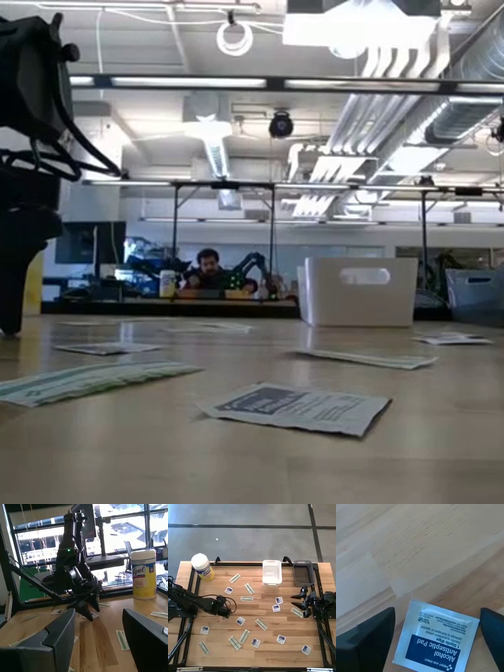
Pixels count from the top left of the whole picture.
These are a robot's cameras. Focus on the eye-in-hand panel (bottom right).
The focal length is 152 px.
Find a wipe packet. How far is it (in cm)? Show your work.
Position in the image: (434, 637)
Edges: (402, 631), (469, 651)
Size in the image = sqrt((469 - 402)^2 + (651 - 631)^2) = 70 px
Real size: about 4.5 cm
Distance = focal length * real size / size in the image = 152 * 4.5 / 70 = 9.8 cm
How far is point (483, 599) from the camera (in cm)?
9.3
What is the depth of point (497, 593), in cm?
9.2
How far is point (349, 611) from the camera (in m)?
0.11
